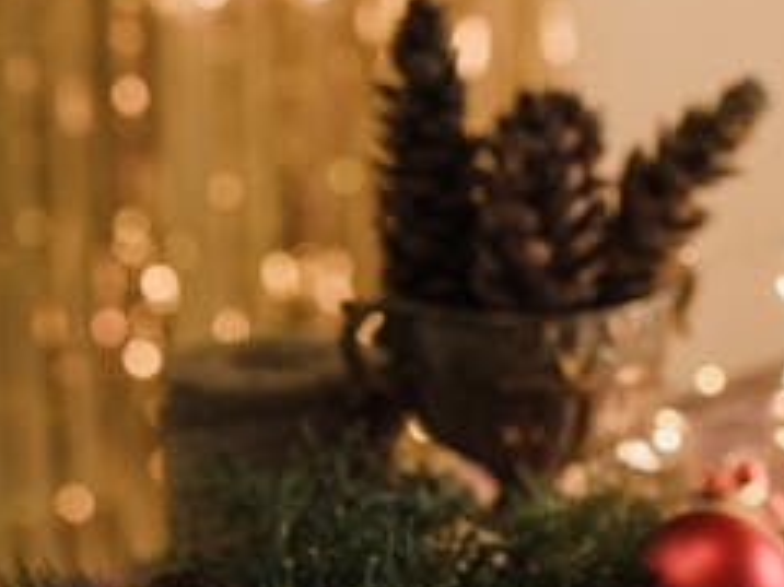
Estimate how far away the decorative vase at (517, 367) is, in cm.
99.9
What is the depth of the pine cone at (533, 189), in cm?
97.2
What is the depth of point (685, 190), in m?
0.991
